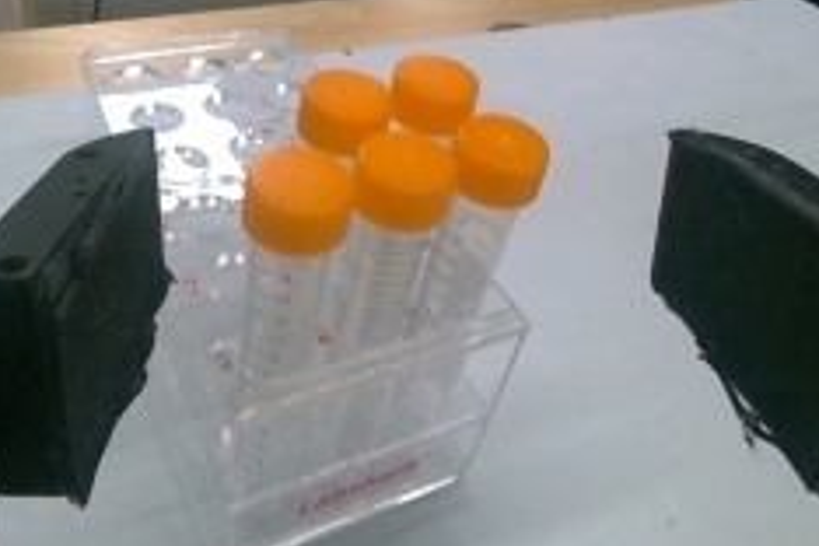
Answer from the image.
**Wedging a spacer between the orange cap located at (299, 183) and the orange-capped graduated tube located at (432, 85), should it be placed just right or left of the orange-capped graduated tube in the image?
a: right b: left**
b: left

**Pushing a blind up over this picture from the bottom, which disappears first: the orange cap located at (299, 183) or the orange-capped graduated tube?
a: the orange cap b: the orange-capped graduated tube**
a: the orange cap

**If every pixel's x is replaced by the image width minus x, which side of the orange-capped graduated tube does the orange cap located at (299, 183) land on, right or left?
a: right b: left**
a: right

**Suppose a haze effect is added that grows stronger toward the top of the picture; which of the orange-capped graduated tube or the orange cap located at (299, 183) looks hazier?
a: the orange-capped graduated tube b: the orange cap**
a: the orange-capped graduated tube

